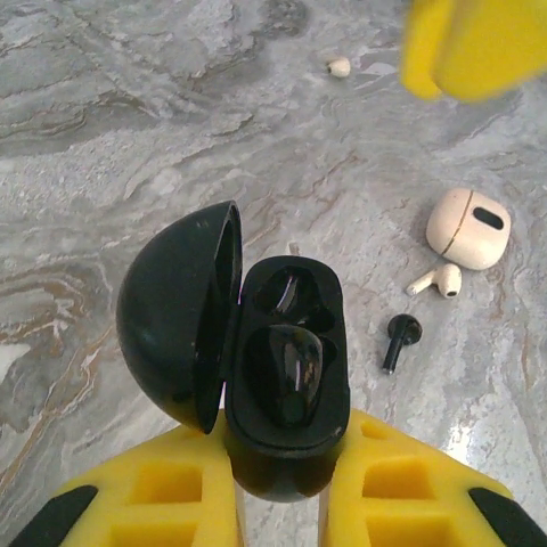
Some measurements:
Centring the shut pale beige case located at (468, 228) horizontally in the photo means moving it to the left.
The photo shows the beige earbud located at (440, 279), relative to the black charging case located at (287, 476), on the right.
Pushing the black charging case located at (287, 476) to the shut pale beige case located at (468, 228) moves it, in depth from the camera, farther
Sliding the shut pale beige case located at (468, 228) over to the black charging case located at (287, 476) would move it in the image in this vertical direction: down.
Relative to the black charging case located at (287, 476), the beige earbud located at (440, 279) in camera depth is farther.
Considering only the image's vertical axis, the way the beige earbud located at (440, 279) lies from the black charging case located at (287, 476) is up.
